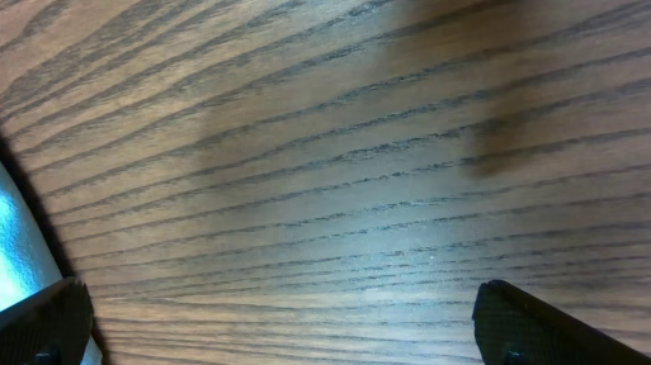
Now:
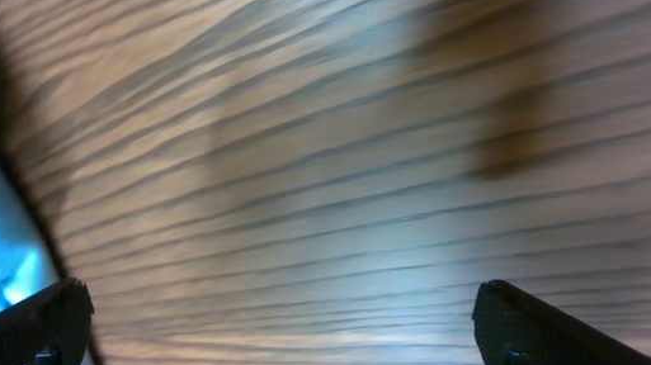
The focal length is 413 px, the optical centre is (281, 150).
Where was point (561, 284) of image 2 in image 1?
[619, 236]
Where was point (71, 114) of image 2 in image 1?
[75, 47]
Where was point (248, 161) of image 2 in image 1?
[278, 100]
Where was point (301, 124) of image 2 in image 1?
[343, 57]
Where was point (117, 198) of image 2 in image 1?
[124, 145]
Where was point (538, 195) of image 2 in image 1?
[607, 137]
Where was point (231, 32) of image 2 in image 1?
out of view
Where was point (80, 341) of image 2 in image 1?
on the gripper
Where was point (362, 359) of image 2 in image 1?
[389, 319]
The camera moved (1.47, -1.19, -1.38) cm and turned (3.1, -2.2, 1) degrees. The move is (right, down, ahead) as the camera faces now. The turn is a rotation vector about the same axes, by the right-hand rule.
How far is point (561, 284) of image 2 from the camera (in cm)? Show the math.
In image 1: (619, 236)
Lens distortion: small
Without the rotation = (619, 236) rotated by (-3.1, 2.2, -1) degrees = (653, 257)
Shift in x = 653 - 561 = 92 px
Pixels from centre = 653 - 281 = 372 px
Depth = (focal length * move right - pixels from centre * move ahead) / shift = (413 * 1.47 - 372 * (-1.38)) / 92 = (607.11 - (-513.36)) / 92 = 1120.47 / 92 = 12.2 cm
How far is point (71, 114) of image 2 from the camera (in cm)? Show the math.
In image 1: (75, 47)
Lens distortion: small
Without the rotation = (75, 47) rotated by (-3.1, 2.2, -1) degrees = (95, 75)
Shift in y = 75 - 114 = -39 px
Pixels from centre = 75 - 150 = -75 px
Depth = (focal length * move down - pixels from centre * move ahead) / shift = (413 * (-1.19) - (-75) * (-1.38)) / (-39) = (-491.47 - 103.5) / (-39) = -594.97 / (-39) = 15.3 cm
